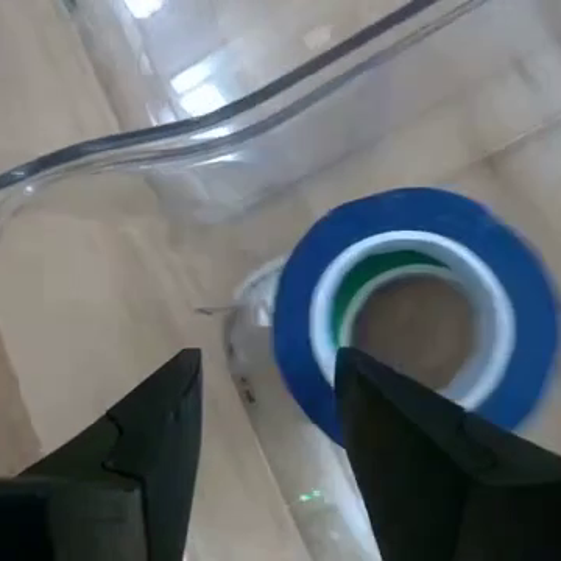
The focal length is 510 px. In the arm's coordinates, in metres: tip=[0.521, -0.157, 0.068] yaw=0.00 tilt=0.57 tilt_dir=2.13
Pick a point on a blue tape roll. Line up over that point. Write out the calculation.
Blue tape roll: at (421, 209)
Spot straight below the gripper: (288, 365)
Gap right in the picture ≈ 0.031 m
Gap up in the picture ≈ 0.036 m
Picture right, in the arm's axes = (cos(yaw), sin(yaw)) = (cos(0.00), sin(0.00)) = (1.000, 0.000)
Picture up, in the arm's axes = (-sin(yaw), cos(yaw)) = (0.000, 1.000)
Move = gap right · picture right + gap up · picture up = 0.031 · (1.000, 0.000) + 0.036 · (0.000, 1.000) = (0.031, 0.036) m
New position = tip + move = (0.521, -0.157) + (0.031, 0.036) = (0.552, -0.121) m
Length of the move = √(0.031² + 0.036²) = 0.048 m
Lined up before moving (within 0.02 m)? 0.048 ≥ 0.02, so no
